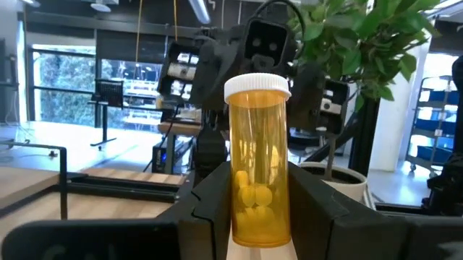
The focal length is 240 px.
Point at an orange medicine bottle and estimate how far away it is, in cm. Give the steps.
Pixel: (258, 166)
Edge pixels: (230, 167), (287, 166)
Size in pixels = √((287 − 230)² + (167 − 166)²) = 57 px
Actual size ≈ 2.1 cm
Distance = focal length × actual size / size in pixels = 240 × 2.1 / 57 = 8.8 cm
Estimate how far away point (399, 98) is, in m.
3.550
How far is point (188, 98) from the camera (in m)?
0.220
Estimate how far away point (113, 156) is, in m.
3.335
